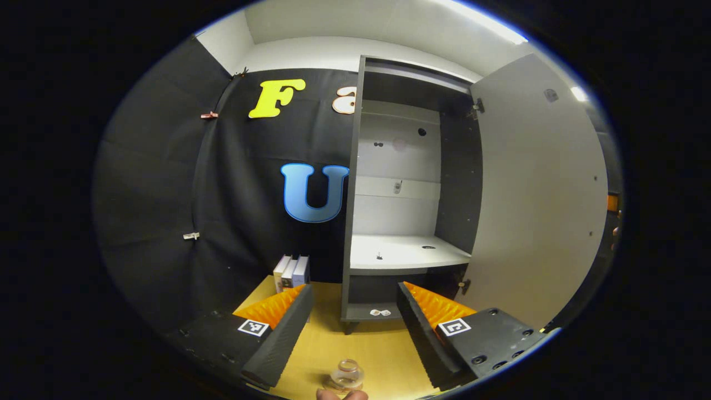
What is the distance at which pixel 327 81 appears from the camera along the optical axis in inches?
30.98

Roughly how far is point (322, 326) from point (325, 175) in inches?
27.96

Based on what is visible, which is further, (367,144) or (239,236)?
(239,236)

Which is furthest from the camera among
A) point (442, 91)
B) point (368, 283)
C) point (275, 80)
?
point (275, 80)

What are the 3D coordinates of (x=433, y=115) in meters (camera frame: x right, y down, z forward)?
(0.361, -0.444, 0.663)

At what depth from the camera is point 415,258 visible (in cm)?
42.7

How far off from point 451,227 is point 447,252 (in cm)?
13.7

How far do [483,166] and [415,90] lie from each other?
0.362 meters

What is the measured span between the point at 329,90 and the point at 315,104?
0.139 m

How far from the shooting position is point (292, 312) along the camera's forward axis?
91 millimetres

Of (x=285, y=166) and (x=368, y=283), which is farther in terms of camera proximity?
(x=285, y=166)

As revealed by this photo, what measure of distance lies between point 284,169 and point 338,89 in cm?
58.1

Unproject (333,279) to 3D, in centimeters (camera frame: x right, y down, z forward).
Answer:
(-10.7, 45.2, 83.1)

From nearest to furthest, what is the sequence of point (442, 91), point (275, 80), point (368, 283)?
point (442, 91) < point (368, 283) < point (275, 80)

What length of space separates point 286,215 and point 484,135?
33.46 inches

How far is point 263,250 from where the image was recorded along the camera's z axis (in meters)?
0.782

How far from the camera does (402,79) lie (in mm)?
402

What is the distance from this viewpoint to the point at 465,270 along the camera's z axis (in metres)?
0.413

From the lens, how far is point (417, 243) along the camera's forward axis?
57.4 centimetres

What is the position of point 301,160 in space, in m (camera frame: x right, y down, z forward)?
(-0.247, -0.217, 0.784)

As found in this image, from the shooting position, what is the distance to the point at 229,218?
74.6 cm

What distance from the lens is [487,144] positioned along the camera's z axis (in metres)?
0.364

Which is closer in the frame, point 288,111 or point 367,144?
point 367,144
